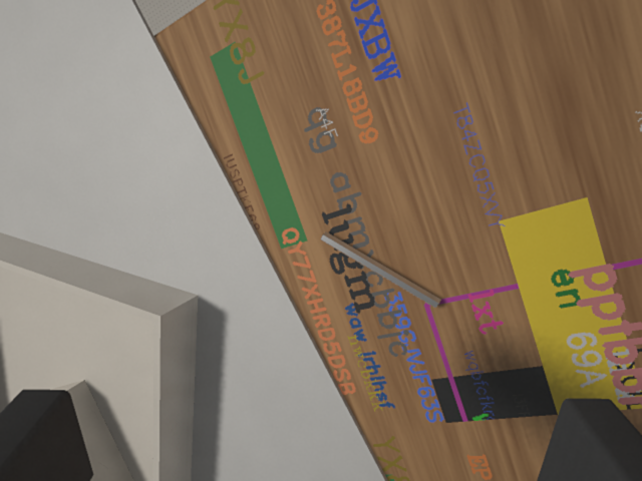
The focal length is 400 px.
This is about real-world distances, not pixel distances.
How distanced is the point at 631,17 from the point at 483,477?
0.571 ft

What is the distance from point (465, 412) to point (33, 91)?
0.258 metres

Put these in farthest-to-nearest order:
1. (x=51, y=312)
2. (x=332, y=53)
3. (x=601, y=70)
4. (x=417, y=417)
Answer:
1. (x=51, y=312)
2. (x=417, y=417)
3. (x=332, y=53)
4. (x=601, y=70)

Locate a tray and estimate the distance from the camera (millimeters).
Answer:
[103,349], 231 millimeters

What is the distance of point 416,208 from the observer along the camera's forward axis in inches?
6.01

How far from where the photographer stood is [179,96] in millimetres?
176

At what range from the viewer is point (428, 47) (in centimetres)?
13.8

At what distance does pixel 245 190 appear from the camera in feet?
0.584

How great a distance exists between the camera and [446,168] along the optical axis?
145 mm

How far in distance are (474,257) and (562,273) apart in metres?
0.029

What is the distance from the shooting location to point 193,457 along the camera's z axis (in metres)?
0.229

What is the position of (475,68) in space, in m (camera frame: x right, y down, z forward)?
(0.052, -0.058, 0.135)

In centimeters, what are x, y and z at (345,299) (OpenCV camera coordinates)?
(1.1, 2.5, 17.3)

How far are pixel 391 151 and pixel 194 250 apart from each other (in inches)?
4.11

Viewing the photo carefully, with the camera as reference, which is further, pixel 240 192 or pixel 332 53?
pixel 240 192

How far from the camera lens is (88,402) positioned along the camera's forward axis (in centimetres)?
24.1

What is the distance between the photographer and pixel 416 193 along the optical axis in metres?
0.151

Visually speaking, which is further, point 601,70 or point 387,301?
point 387,301
